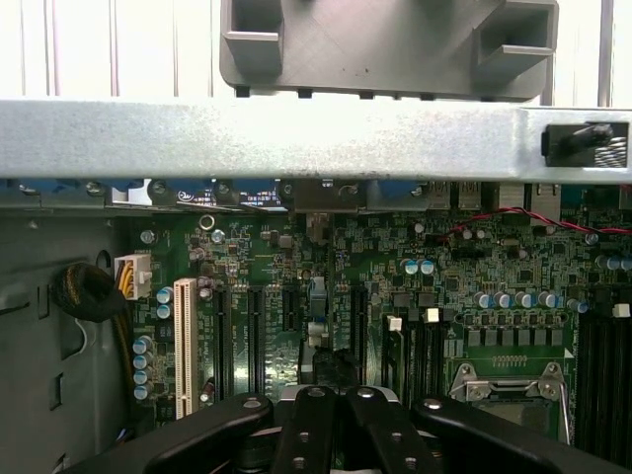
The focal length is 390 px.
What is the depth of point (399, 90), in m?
0.246
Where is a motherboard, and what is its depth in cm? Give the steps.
Position in the image: (431, 303)
Endpoints: (134, 310), (579, 328)
Size in pixels = √((579 − 134)² + (328 − 310)²) = 445 px
Real size ≈ 27.4 cm
Distance from the camera = focal length × real size / size in pixels = 390 × 27.4 / 445 = 24.0 cm
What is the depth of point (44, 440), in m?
0.166
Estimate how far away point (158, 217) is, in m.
0.229
